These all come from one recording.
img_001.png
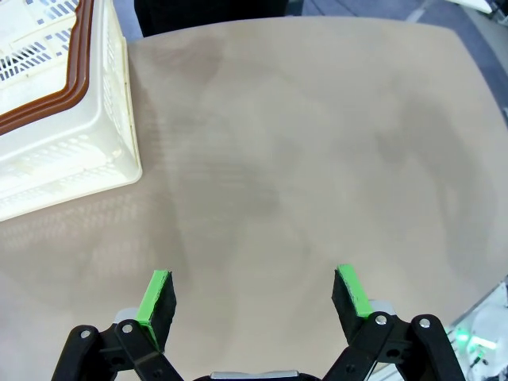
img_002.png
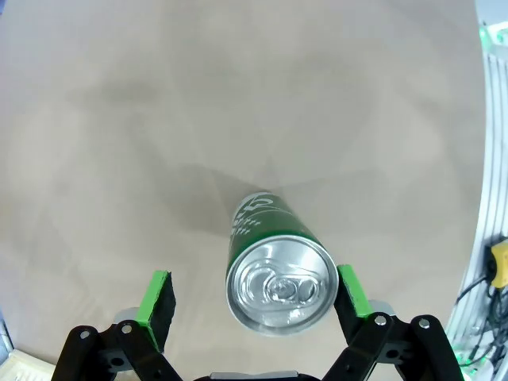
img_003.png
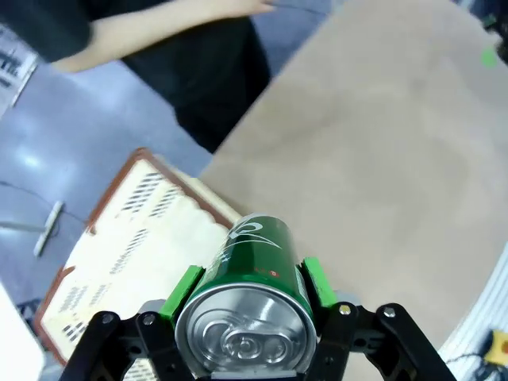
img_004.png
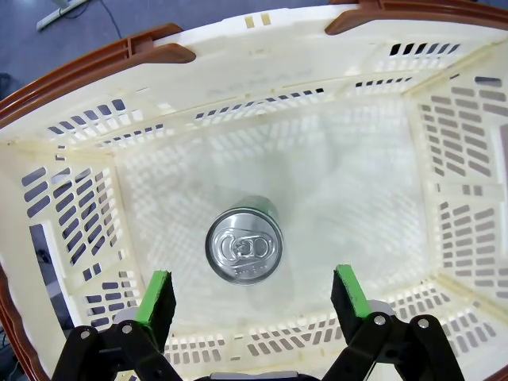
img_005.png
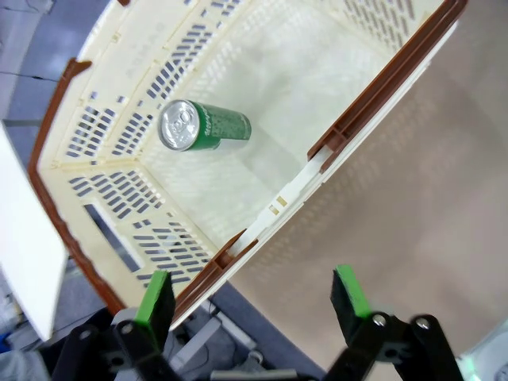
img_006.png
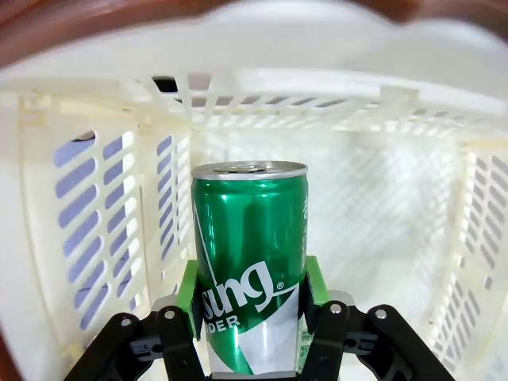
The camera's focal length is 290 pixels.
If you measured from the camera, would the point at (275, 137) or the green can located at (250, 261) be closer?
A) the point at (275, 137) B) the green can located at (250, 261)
B
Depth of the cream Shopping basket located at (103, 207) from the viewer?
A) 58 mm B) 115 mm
B
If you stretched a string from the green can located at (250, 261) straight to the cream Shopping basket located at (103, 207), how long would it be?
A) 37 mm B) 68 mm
B
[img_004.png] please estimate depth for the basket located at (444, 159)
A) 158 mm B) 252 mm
B
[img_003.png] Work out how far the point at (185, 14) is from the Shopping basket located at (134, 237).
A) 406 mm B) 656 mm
A
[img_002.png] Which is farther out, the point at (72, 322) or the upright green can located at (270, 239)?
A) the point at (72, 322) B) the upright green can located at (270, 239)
A
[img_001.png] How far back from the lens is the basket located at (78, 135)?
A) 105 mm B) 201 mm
B
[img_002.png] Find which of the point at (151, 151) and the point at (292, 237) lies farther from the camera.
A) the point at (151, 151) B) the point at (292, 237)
A
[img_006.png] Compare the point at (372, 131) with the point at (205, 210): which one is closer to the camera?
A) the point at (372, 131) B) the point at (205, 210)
B
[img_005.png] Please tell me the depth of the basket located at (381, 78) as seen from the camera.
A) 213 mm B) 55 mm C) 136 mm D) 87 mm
C
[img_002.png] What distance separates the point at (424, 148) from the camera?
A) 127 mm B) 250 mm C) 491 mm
B
